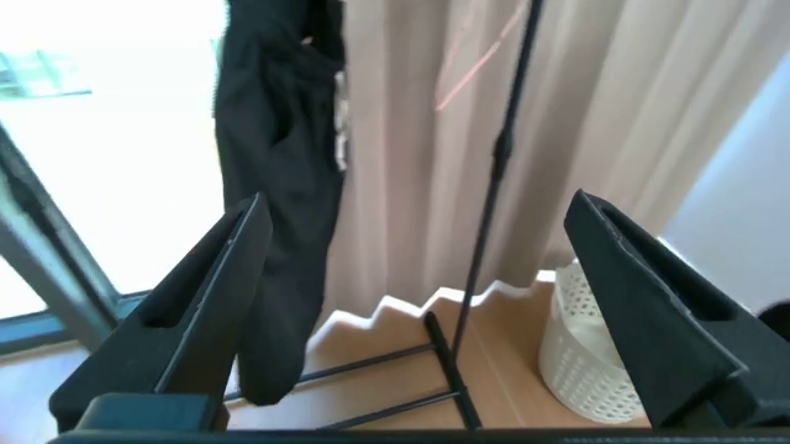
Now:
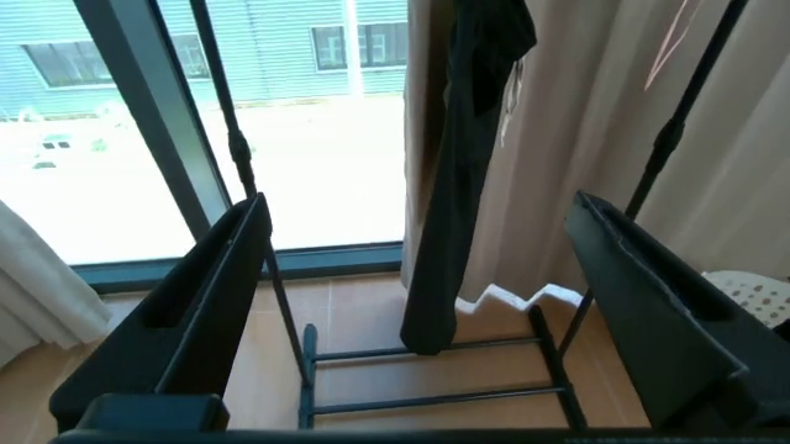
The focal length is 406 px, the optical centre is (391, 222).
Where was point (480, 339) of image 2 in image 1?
[378, 354]
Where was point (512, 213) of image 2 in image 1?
[392, 225]
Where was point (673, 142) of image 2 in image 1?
[506, 152]
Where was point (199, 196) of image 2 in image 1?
[29, 243]
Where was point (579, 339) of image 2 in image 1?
[473, 339]
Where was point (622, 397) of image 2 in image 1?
[515, 391]
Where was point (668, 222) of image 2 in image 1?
[538, 218]
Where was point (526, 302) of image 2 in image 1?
[421, 309]
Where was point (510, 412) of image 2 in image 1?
[409, 426]
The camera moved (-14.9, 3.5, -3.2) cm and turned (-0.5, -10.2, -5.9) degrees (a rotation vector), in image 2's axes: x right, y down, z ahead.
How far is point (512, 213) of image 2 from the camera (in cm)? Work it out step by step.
Same point in image 1: (392, 225)
Lens distortion: small
Corrected for the turn = (392, 225) rotated by (0.5, 10.2, 5.9) degrees = (465, 225)
Disparity in x = 465 - 512 = -47 px
Pixels from centre = 465 - 391 = 74 px
Depth = (focal length * move right - pixels from centre * move ahead) / disparity = (406 * (-14.9) - 74 * (-3.2)) / (-47) = (-6049.4 - (-236.8)) / (-47) = -5812.6 / (-47) = 123.7 cm
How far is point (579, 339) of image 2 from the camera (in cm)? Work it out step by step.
Same point in image 1: (473, 339)
Lens distortion: small
Corrected for the turn = (473, 339) rotated by (0.5, 10.2, 5.9) degrees = (538, 353)
Disparity in x = 538 - 579 = -41 px
Pixels from centre = 538 - 391 = 147 px
Depth = (focal length * move right - pixels from centre * move ahead) / disparity = (406 * (-14.9) - 147 * (-3.2)) / (-41) = (-6049.4 - (-470.4)) / (-41) = -5579 / (-41) = 136.1 cm
